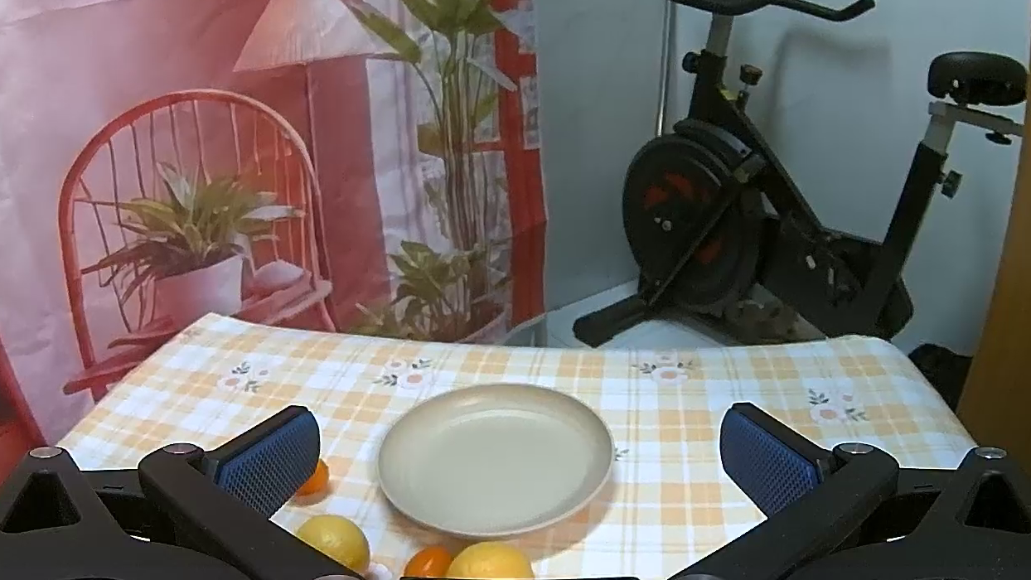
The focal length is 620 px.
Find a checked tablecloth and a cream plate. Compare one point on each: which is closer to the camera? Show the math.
Checked tablecloth: pixel (714, 390), depth ≈ 58.7 cm
Cream plate: pixel (496, 456), depth ≈ 51.3 cm
Depths: 51.3 < 58.7
Answer: cream plate
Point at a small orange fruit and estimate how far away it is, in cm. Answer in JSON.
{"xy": [428, 560], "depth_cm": 37.4}
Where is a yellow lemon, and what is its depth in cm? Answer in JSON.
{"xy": [335, 539], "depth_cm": 37.1}
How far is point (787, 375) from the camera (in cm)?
60.0
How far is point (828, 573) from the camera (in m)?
0.056
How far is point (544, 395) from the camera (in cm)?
56.3
